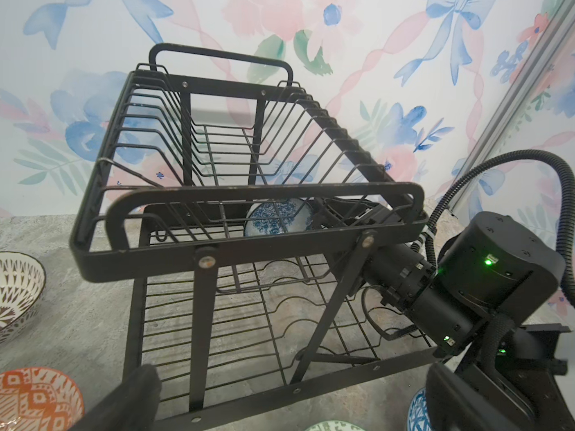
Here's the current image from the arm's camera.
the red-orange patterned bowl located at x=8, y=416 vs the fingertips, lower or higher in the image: lower
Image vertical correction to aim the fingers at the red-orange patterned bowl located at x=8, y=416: down
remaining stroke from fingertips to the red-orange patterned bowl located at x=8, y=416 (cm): 9.0
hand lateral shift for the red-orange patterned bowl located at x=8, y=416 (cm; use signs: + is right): -25.6
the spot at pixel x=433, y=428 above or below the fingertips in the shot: below
